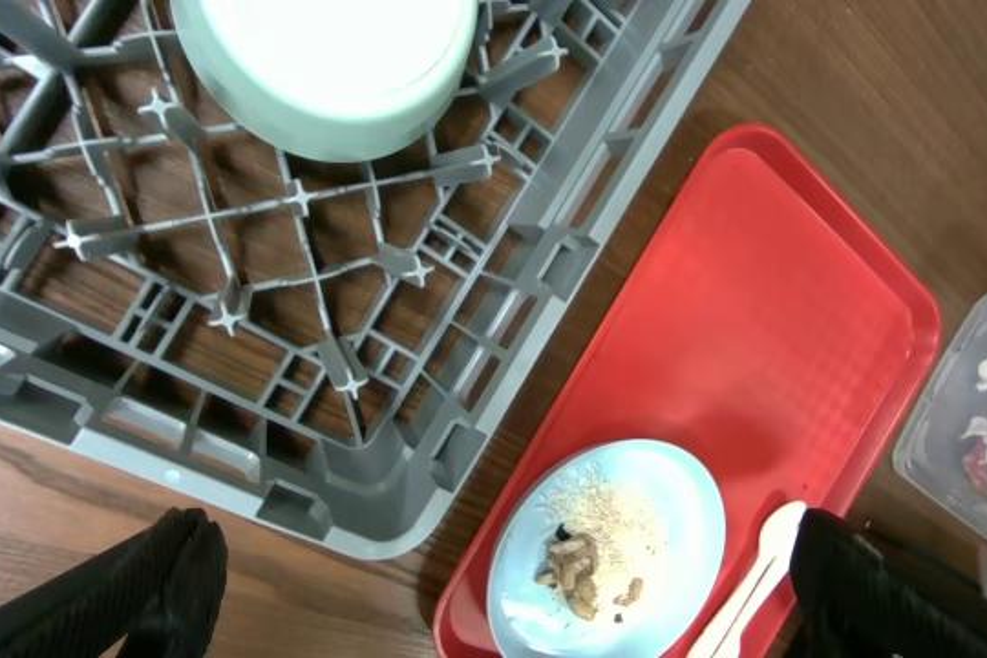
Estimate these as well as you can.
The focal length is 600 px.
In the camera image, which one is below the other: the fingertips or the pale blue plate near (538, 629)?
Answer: The pale blue plate near (538, 629).
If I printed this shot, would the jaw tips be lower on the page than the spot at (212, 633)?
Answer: No.
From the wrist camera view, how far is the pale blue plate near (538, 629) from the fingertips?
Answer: About 353 millimeters.
